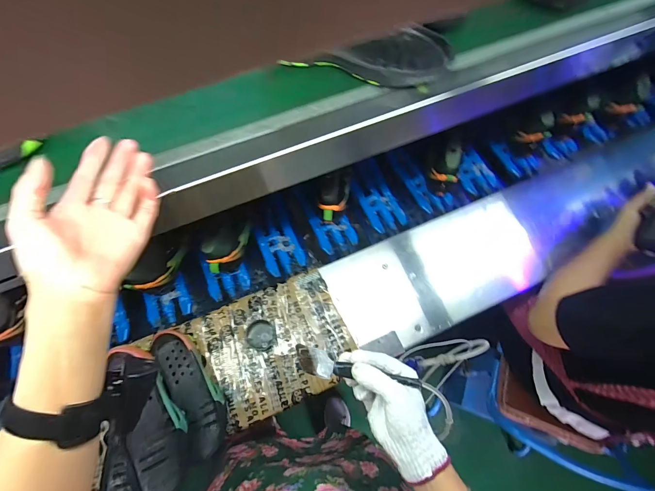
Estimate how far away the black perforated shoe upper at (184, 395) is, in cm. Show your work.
Edge pixels: (163, 330), (216, 452)
Physical size ~ 25.3 cm
Size in pixels = sqrt((216 - 163)**2 + (452 - 330)**2) = 133 px
Focal length ~ 320 px
Distance = focal length * physical size / size in pixels = 320 * 25.3 / 133 = 60.9 cm
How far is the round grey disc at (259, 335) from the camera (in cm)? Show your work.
Edge pixels: (261, 319), (261, 351)
Physical size ~ 6.6 cm
Size in pixels = 351 - 319 = 32 px
Distance = focal length * physical size / size in pixels = 320 * 6.6 / 32 = 66.0 cm
